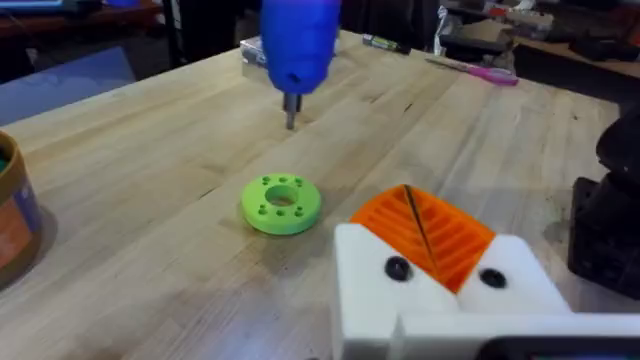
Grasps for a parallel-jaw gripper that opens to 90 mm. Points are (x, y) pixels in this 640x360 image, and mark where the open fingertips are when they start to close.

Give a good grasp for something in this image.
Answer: [[259, 241], [278, 204]]

